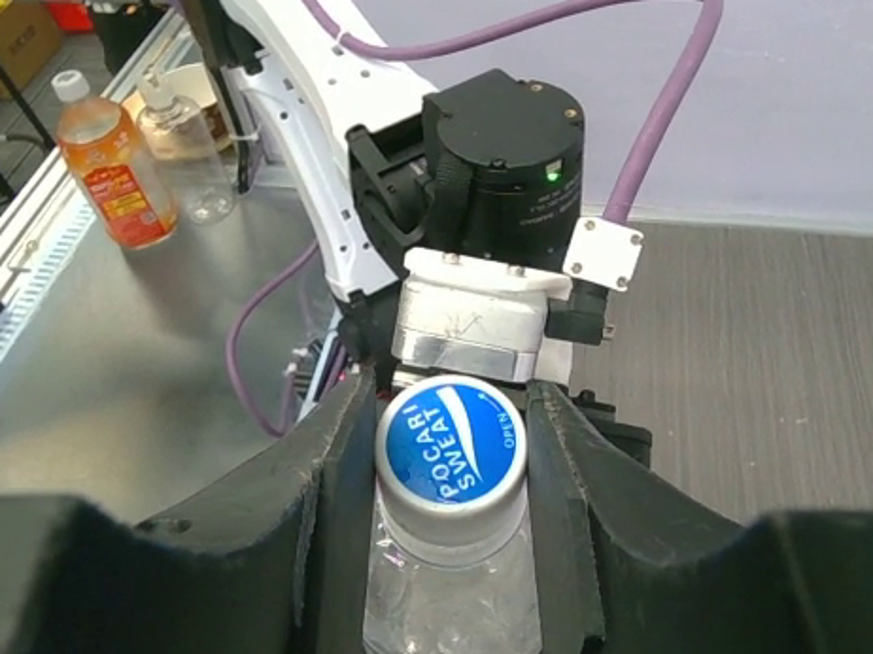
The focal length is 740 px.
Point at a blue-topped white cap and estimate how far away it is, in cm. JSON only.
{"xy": [452, 433], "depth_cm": 13.7}
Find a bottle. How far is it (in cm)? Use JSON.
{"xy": [102, 150], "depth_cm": 75.2}
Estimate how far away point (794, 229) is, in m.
0.81
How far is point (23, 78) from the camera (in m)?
2.52
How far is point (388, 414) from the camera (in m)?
0.12
